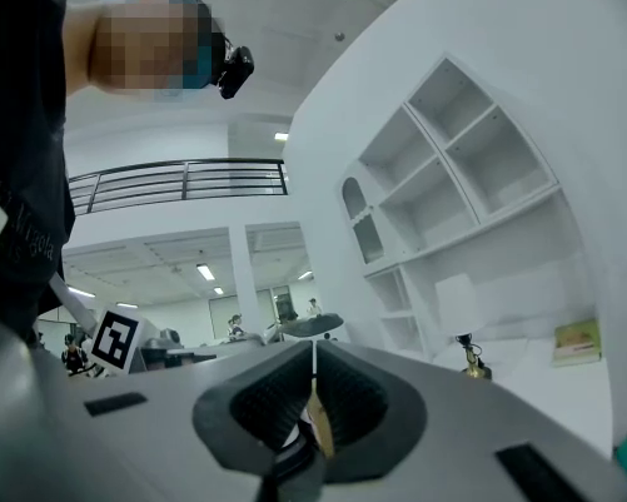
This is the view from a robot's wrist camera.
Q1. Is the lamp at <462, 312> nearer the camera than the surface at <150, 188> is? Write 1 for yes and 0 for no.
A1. 1

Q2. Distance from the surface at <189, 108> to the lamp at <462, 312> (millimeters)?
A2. It's about 4862 mm.

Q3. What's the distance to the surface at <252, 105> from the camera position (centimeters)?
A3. 328.9 cm.

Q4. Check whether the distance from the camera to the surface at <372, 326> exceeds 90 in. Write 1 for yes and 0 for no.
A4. 0

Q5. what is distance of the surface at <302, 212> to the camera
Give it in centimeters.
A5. The surface at <302, 212> sits about 254.4 cm away.

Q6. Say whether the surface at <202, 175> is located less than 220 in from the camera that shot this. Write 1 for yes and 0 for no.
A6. 1

